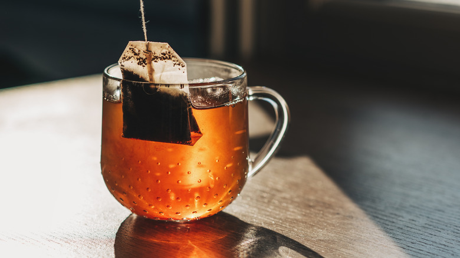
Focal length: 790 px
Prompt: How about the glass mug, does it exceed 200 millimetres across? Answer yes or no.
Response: no

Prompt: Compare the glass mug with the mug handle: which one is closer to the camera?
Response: glass mug

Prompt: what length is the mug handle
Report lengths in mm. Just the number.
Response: 54

